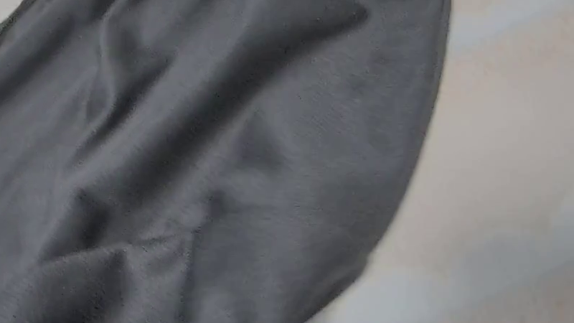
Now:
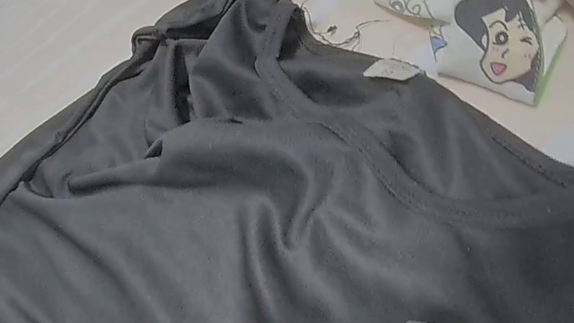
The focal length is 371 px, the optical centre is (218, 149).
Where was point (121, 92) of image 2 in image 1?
out of view
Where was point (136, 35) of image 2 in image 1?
out of view
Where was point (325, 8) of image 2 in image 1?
out of view
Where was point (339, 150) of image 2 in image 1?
out of view
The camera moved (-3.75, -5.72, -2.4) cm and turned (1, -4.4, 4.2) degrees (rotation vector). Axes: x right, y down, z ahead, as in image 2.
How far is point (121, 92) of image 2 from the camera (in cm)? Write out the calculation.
Match in image 1: out of view, so can't triangulate
Estimated depth ≈ 28.7 cm
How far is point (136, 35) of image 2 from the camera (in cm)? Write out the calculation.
Match in image 1: out of view, so can't triangulate
Estimated depth ≈ 28.2 cm
